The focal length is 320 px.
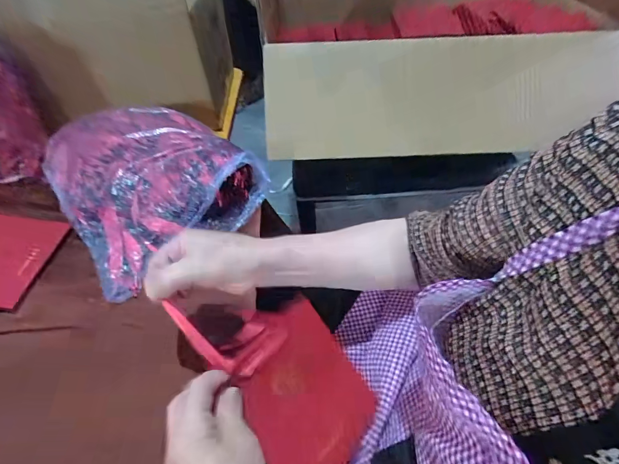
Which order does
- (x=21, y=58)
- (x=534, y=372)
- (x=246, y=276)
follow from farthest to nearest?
(x=21, y=58)
(x=246, y=276)
(x=534, y=372)

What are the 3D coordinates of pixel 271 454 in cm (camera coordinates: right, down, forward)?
(-3.3, 19.4, 28.2)

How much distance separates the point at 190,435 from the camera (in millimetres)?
226

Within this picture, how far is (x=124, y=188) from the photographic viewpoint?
1.457 ft

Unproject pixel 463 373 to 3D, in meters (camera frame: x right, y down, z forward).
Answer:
(0.120, 0.111, 0.253)

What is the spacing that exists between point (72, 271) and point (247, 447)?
1.238ft

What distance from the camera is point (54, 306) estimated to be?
421mm

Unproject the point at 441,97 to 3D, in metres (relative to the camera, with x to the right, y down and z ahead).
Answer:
(0.291, -0.298, 0.716)

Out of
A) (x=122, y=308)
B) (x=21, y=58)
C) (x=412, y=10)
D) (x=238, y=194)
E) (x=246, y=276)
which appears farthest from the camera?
(x=412, y=10)

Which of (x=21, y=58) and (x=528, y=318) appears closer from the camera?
(x=528, y=318)

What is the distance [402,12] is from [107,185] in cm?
89.0

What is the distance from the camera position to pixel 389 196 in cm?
70.3

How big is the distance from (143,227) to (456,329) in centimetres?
40.2

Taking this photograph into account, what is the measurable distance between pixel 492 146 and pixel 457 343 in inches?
29.71

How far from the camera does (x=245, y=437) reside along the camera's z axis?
24.3 centimetres

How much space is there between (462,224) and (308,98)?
0.43 metres

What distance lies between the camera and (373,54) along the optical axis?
549 mm

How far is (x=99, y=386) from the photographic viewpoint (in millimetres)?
358

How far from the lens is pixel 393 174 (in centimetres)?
66.1

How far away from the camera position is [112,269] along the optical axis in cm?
44.7

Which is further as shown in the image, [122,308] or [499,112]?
[499,112]

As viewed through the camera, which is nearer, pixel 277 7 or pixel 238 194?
pixel 238 194

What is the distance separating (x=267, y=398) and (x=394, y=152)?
2.358ft
